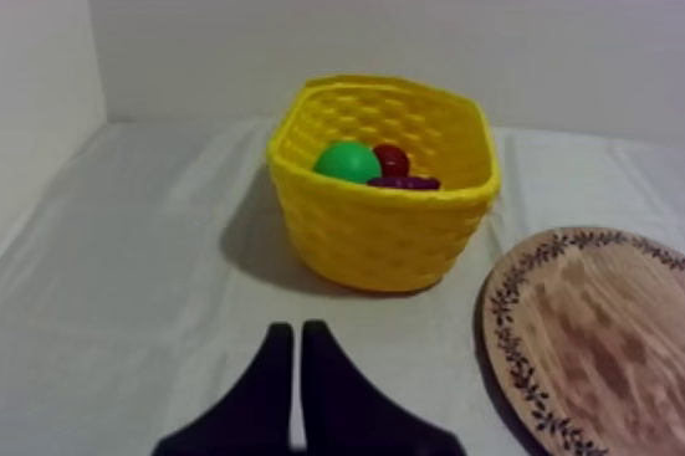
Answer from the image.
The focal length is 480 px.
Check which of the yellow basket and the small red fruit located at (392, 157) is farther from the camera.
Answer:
small red fruit
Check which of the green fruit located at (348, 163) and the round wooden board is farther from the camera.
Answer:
green fruit
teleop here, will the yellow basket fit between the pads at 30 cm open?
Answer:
Yes
